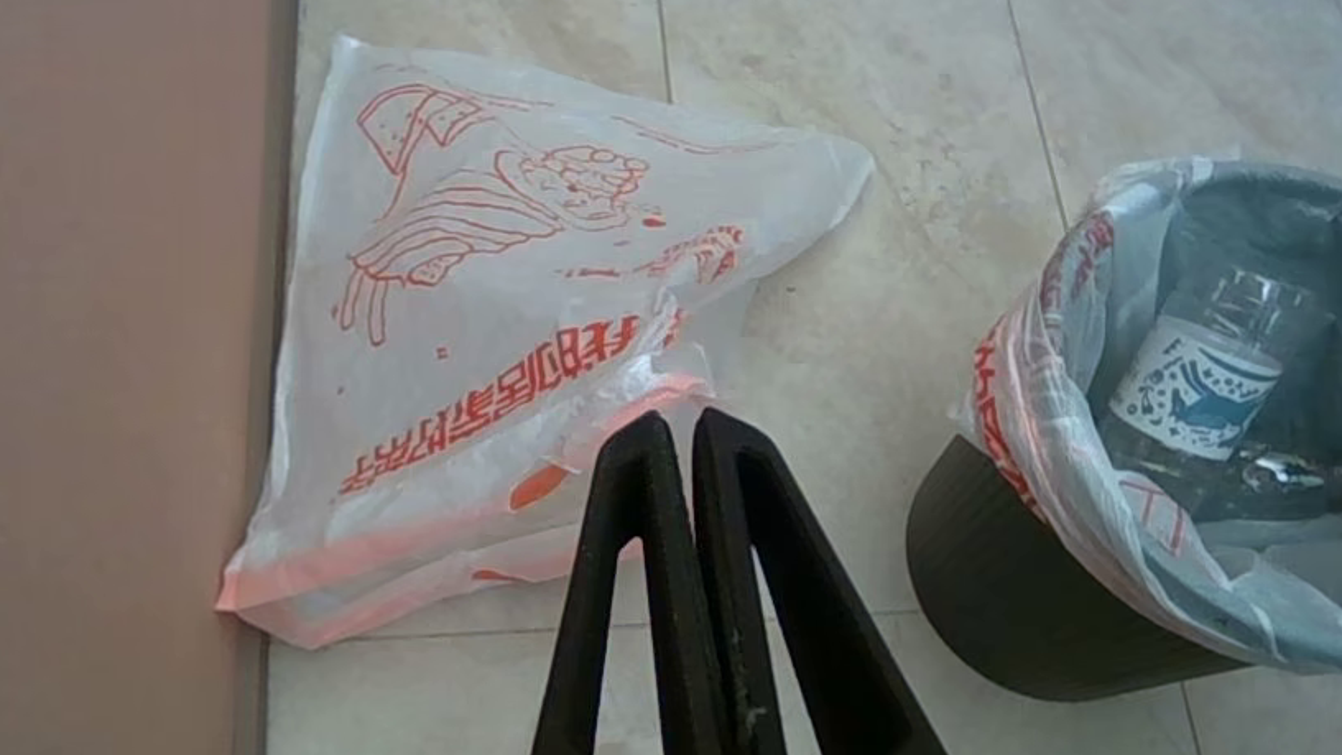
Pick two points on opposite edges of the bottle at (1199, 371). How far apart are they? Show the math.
Physical span ≈ 6.3 cm
Opposite edges: (1146, 335), (1258, 411)
Apparent span = √((1258 - 1146)² + (411 - 335)²) = 135 px
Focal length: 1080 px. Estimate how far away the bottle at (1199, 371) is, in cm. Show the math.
Depth = focal length × physical span / apparent span = 1080 × 6.3 / 135 = 50.4 cm
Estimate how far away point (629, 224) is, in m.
0.67
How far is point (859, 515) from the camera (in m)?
0.76
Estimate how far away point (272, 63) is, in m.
0.76
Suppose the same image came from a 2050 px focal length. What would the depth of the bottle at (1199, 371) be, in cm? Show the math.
Depth = focal length × physical span / apparent span = 2050 × 6.3 / 135 = 95.7 cm
